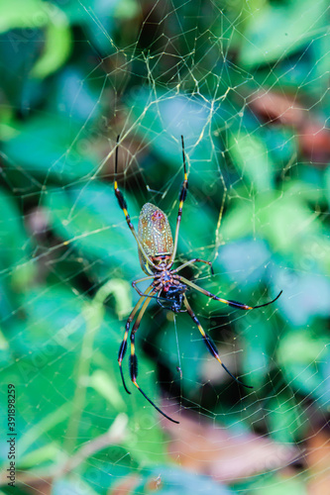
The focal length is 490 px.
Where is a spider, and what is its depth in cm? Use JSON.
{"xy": [164, 276], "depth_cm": 15.1}
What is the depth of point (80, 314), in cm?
14.2
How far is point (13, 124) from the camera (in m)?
0.135
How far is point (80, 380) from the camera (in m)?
0.139
